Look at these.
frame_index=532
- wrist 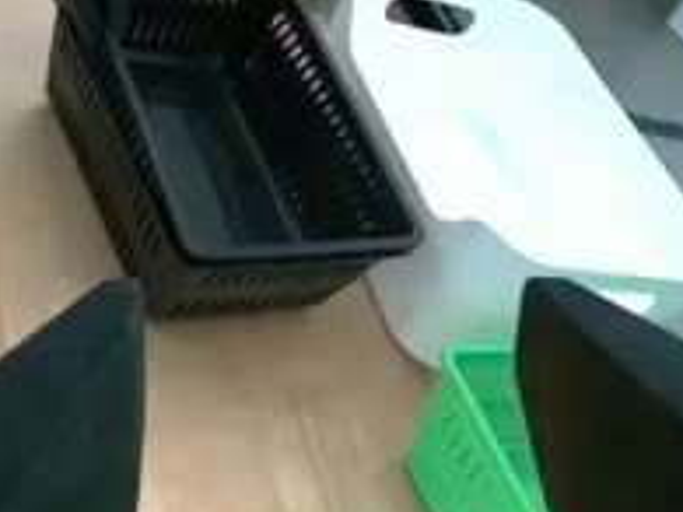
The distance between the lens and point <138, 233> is 413 mm.
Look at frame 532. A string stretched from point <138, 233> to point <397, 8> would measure 213 mm.
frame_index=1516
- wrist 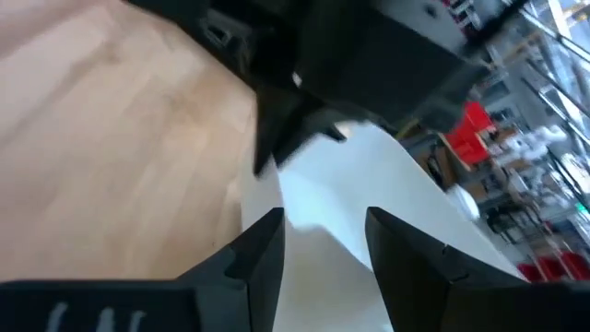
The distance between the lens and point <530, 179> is 3358 mm.
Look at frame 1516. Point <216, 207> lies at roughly 324 mm from the camera.
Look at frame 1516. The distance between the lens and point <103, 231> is 232 mm.
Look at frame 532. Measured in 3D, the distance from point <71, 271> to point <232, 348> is 67 mm.
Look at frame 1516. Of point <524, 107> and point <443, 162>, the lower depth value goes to point <443, 162>.
